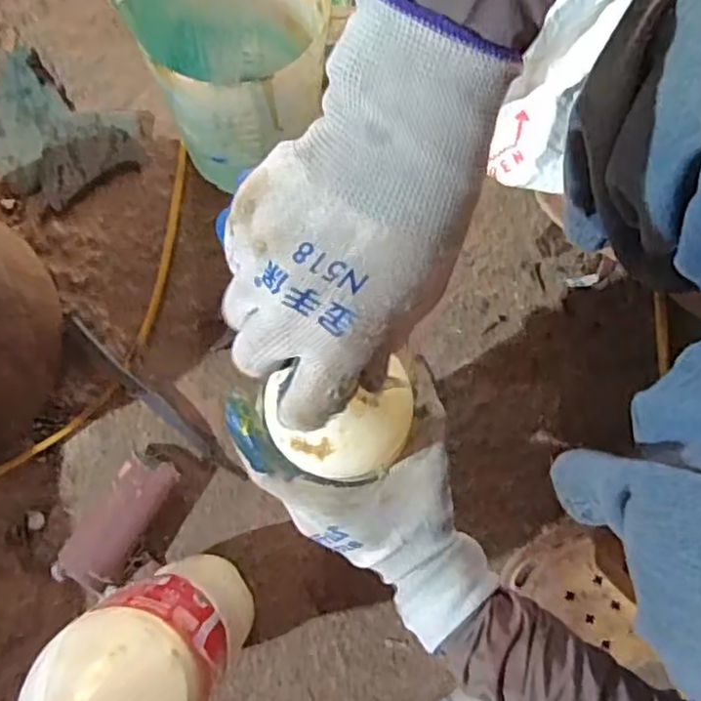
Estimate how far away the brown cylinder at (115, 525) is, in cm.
56.6
